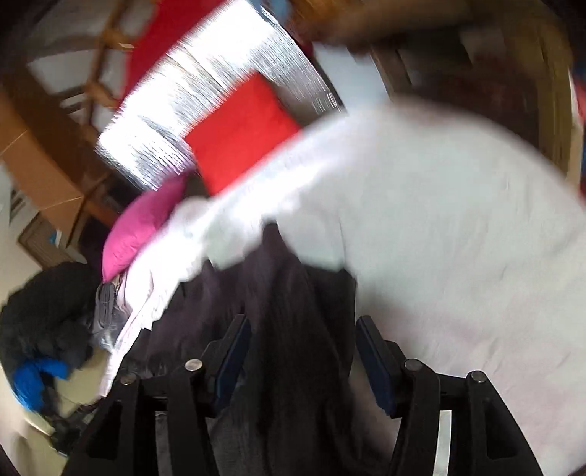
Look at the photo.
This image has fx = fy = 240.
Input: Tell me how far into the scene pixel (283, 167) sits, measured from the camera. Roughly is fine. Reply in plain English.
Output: That's 528 mm.
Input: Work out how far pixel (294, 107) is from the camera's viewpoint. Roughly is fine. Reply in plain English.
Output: It's 789 mm away.
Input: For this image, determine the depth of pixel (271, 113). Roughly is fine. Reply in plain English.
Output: 668 mm, roughly.
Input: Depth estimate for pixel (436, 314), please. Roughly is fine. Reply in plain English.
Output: The depth is 154 mm.
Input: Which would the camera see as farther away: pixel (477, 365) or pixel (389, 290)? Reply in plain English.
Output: Pixel (389, 290) is further.
